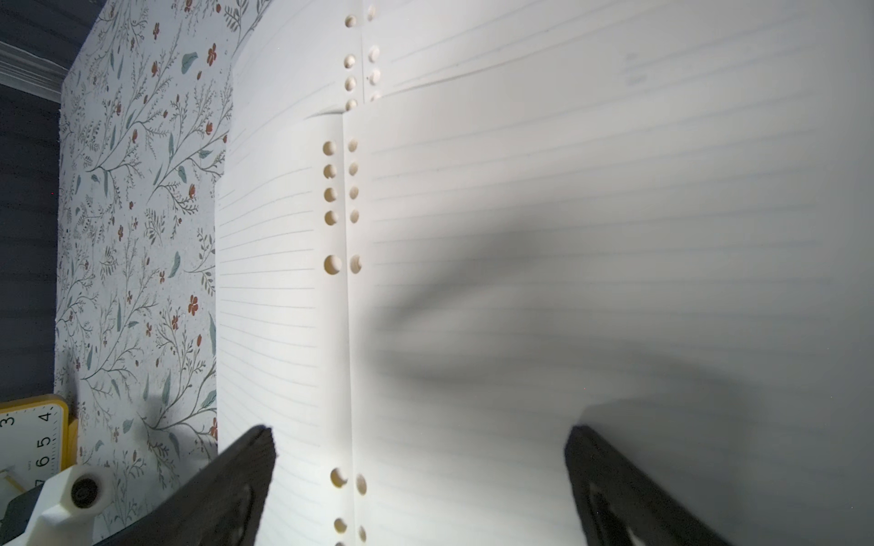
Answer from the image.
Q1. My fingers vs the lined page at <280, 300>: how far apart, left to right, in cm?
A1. Estimate: 7.5 cm left.

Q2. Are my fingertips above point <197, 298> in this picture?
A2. No.

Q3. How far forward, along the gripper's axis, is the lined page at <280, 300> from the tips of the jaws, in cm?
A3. Close to 7.0 cm.

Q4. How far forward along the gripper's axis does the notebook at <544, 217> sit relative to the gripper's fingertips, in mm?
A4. It's 36 mm.

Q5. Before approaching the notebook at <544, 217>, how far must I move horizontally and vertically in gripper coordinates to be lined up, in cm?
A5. Go 4.0 cm right and 5.6 cm up.

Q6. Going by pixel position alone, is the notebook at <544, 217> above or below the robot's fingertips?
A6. The notebook at <544, 217> appears above the robot's fingertips in the image.

